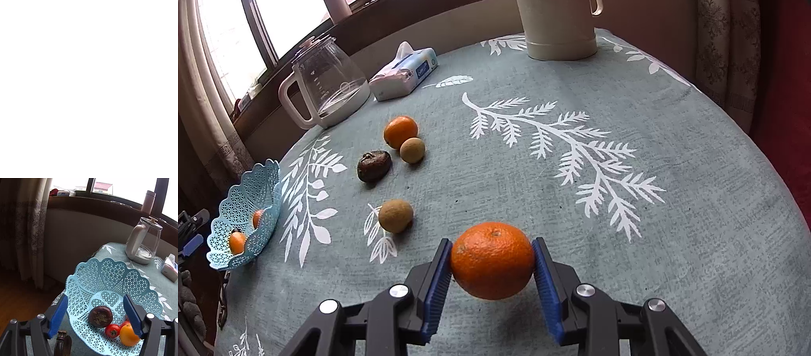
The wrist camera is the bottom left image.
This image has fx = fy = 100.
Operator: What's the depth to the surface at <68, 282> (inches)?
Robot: 6 in.
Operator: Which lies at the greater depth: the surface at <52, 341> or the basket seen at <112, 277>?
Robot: The basket seen at <112, 277>.
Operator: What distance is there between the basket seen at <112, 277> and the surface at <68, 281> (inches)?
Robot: 5 in.
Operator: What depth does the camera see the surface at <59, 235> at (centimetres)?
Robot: 80 cm.
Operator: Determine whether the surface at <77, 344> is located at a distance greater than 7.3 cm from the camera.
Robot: Yes.
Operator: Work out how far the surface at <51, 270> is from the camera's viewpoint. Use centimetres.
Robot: 105 cm.
